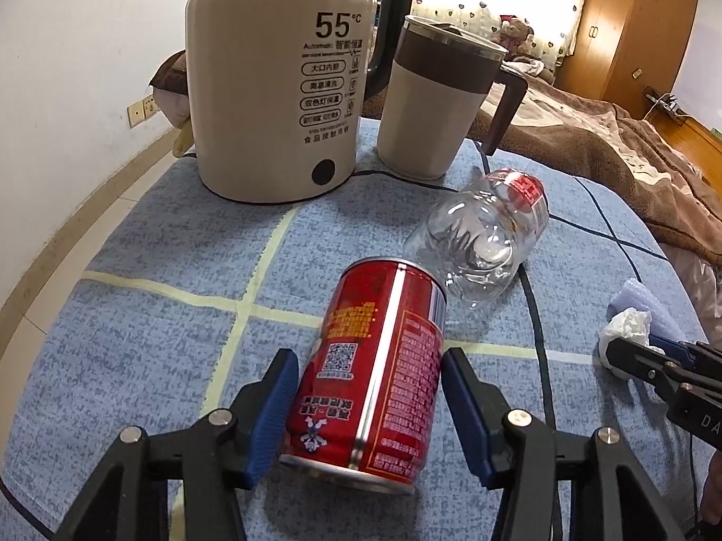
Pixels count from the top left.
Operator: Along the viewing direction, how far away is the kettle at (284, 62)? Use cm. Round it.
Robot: I'd say 15 centimetres.
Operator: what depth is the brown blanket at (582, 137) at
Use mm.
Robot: 492 millimetres or so.
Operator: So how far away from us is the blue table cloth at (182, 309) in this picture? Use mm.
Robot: 148 millimetres, roughly.
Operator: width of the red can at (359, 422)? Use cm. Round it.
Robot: I'd say 4 centimetres.
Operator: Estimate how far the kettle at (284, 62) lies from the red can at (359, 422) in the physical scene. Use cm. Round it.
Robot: That's roughly 18 centimetres.
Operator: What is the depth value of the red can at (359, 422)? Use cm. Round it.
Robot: The red can at (359, 422) sits about 9 centimetres away.
